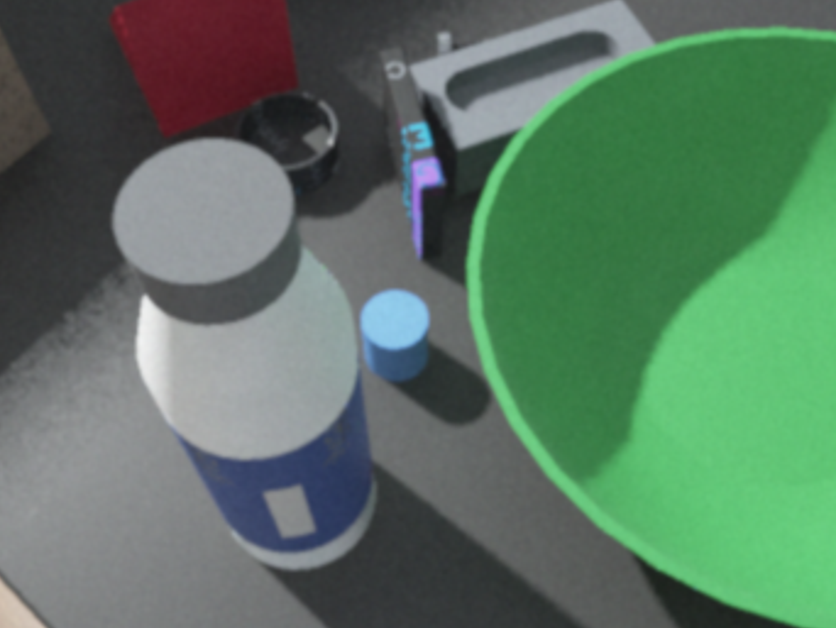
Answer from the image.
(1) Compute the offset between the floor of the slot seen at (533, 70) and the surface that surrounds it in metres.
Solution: 0.008
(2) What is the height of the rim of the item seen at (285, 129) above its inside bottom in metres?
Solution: 0.011
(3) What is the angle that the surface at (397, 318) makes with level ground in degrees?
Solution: 0
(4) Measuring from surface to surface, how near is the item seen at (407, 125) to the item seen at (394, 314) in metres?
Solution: 0.026
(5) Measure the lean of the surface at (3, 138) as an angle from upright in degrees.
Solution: 0
